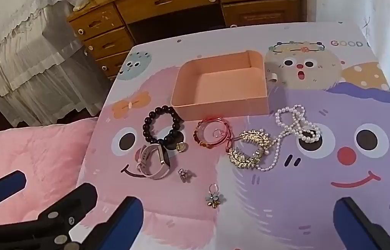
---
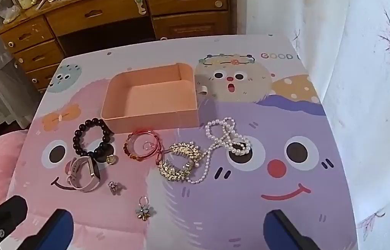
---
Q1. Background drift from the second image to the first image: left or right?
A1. Right

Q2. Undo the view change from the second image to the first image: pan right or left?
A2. Right

